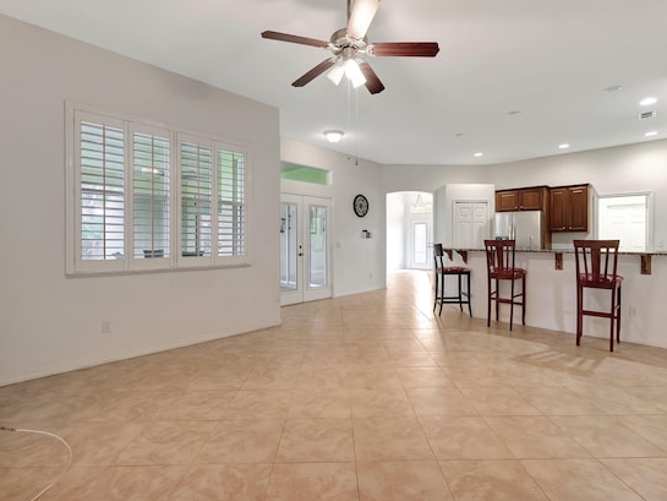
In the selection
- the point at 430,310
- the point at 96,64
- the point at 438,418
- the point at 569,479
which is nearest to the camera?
the point at 569,479

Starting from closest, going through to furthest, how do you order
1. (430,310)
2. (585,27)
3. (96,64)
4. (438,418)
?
(438,418) → (585,27) → (96,64) → (430,310)

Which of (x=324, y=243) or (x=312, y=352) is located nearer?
(x=312, y=352)

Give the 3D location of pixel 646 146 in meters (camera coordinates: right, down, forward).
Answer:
(5.64, -1.87, 6.15)

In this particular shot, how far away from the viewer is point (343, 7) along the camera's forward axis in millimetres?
2655

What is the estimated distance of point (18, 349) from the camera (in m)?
3.00

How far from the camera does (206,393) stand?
9.03 ft

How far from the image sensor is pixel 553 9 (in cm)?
260

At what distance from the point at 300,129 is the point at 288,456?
4818 mm

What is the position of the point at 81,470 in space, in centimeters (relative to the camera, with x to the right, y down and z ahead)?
(-129, 113, 186)

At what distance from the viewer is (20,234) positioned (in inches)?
117

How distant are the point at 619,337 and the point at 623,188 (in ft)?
12.8

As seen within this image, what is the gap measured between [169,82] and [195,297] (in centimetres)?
233

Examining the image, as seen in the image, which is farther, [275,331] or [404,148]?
[404,148]

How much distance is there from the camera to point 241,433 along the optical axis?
2.19m

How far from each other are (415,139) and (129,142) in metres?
4.44

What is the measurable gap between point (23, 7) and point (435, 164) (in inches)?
285

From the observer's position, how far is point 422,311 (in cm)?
567

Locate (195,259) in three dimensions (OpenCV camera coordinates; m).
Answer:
(-1.56, 0.10, 4.06)

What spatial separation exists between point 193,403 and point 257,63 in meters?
3.13

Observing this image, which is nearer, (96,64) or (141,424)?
(141,424)

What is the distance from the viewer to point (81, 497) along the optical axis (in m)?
1.67

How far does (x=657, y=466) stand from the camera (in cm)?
178
